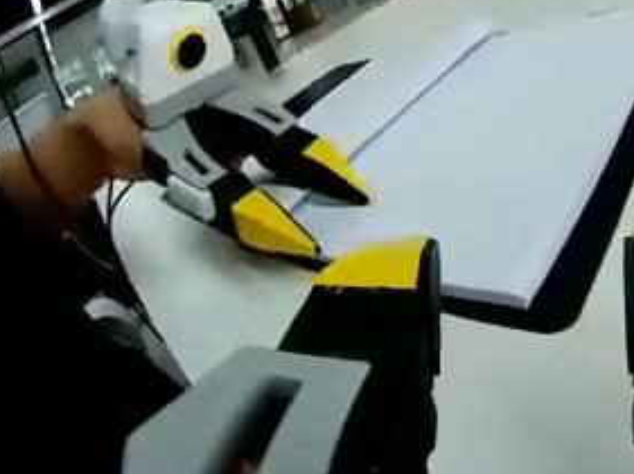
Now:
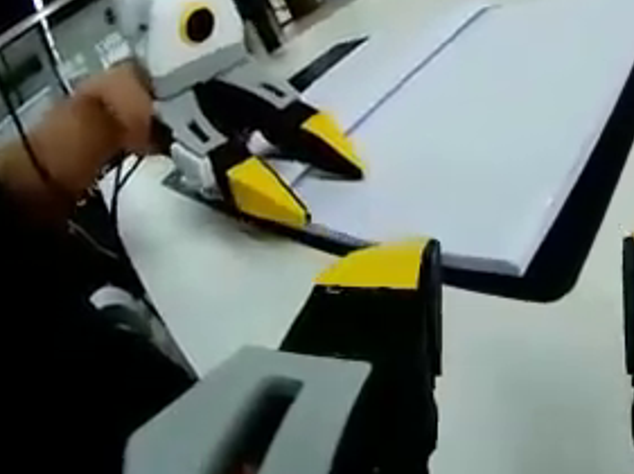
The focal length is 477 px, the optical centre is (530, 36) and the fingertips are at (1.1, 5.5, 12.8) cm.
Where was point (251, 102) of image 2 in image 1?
[246, 128]
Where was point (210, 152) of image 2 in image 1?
[211, 185]
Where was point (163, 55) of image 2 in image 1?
[153, 82]
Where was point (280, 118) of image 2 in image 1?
[278, 144]
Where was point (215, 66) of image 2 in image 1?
[206, 92]
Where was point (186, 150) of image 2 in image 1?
[184, 182]
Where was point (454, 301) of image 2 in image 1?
[459, 329]
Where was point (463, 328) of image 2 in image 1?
[470, 357]
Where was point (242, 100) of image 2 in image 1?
[237, 126]
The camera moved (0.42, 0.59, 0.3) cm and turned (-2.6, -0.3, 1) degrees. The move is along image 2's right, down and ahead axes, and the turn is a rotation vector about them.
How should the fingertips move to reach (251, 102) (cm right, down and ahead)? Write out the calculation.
In image 1: (246, 128)
Lens distortion: too large to triangulate
Depth ~ 26.1 cm
Right of the camera ~ -17.6 cm
Down from the camera ~ 4.2 cm
From the fingertips = (right, down, depth) - fingertips = (-17.6, 4.2, 26.1) - (1.1, 5.5, 12.8) = (-18.7, -1.3, 13.3) cm
Between the fingers? no
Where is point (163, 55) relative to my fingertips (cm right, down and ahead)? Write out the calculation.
In image 1: (153, 82)
Lens distortion: too large to triangulate
Depth ~ 21.6 cm
Right of the camera ~ -21.3 cm
Down from the camera ~ 1.1 cm
From the fingertips = (right, down, depth) - fingertips = (-21.3, 1.1, 21.6) - (1.1, 5.5, 12.8) = (-22.4, -4.4, 8.8) cm
Between the fingers? no
